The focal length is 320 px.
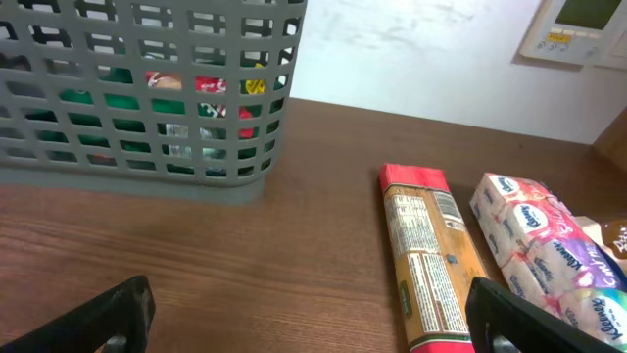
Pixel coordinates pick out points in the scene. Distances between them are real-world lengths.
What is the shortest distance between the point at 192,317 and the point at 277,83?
0.658ft

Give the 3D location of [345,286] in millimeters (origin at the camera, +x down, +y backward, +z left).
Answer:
(100, -286, -31)

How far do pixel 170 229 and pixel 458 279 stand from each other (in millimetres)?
269

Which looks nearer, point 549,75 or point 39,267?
point 39,267

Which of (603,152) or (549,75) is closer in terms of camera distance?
(549,75)

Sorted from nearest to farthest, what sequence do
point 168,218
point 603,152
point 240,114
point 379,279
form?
point 240,114
point 379,279
point 168,218
point 603,152

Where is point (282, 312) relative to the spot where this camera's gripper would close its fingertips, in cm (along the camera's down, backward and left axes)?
(7.7, -16.4, 2.3)

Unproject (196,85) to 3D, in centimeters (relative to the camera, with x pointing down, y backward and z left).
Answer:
(-7.2, -25.5, 9.2)

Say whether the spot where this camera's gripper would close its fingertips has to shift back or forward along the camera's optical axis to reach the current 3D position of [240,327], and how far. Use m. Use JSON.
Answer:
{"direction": "forward", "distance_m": 0.150}

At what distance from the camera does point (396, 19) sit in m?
0.52

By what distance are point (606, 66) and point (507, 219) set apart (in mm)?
436

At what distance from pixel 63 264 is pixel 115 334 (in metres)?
0.25

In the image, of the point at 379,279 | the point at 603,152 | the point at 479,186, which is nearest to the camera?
the point at 379,279

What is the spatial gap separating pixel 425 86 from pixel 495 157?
0.567ft

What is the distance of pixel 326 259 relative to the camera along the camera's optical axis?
0.31 metres

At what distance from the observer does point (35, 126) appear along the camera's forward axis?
26.7 centimetres

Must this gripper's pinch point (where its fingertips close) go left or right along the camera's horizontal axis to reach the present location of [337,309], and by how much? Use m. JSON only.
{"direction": "right", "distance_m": 0.023}

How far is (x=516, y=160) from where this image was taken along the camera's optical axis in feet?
1.74

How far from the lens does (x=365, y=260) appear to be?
31.4 cm

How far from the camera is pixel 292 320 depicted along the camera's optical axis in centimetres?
25.4

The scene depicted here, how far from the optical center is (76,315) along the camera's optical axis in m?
0.07

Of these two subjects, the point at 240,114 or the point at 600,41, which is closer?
the point at 240,114

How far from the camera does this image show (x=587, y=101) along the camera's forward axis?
579 mm

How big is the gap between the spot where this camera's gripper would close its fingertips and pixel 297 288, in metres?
0.20

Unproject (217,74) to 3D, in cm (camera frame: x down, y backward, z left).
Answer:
(-7.7, -24.0, 7.0)

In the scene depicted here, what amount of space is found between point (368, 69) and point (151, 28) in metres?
0.42

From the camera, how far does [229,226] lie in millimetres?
325
